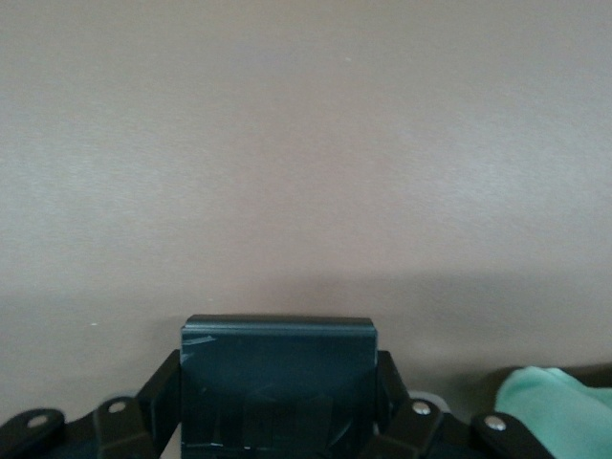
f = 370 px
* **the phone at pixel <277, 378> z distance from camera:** 0.143 meters.
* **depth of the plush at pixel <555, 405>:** 0.147 meters.
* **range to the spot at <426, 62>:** 0.177 meters.
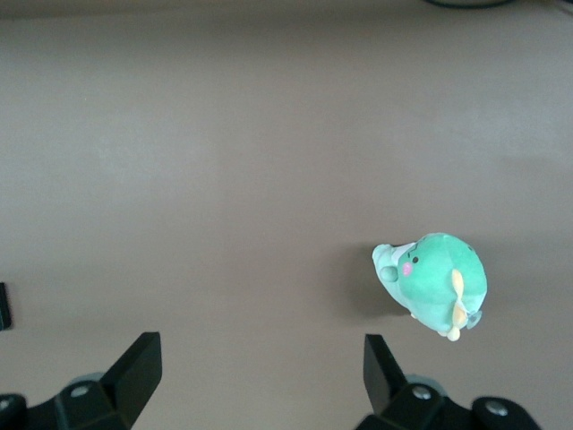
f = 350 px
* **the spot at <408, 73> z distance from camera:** 0.557 meters.
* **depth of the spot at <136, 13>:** 0.557 meters.
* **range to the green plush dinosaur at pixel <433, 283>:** 0.411 meters.
